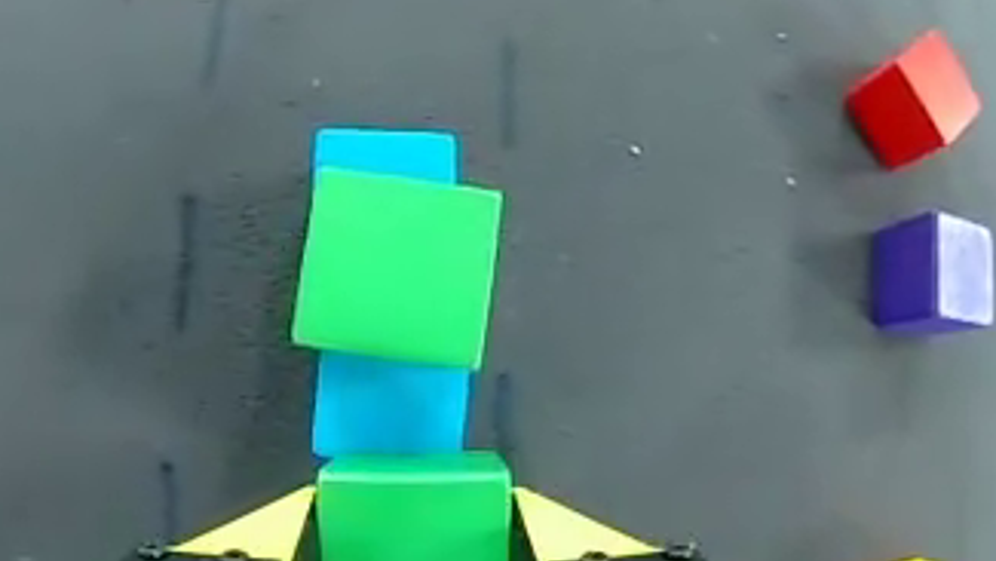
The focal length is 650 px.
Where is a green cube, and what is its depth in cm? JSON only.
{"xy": [399, 255], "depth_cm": 10.3}
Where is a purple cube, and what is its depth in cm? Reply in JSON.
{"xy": [930, 255], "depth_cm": 13.7}
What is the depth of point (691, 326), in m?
0.16
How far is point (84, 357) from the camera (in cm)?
15.6
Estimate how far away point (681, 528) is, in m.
0.15
